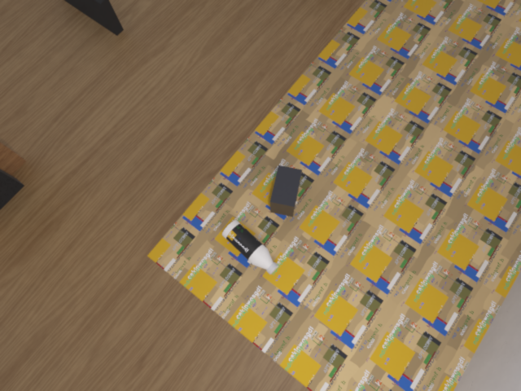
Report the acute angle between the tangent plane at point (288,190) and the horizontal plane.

0°.

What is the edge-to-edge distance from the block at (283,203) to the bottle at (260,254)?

8.2 centimeters.

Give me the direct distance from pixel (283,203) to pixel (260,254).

13.9 centimeters.

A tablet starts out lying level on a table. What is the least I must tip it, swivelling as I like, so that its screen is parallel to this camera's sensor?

19°.

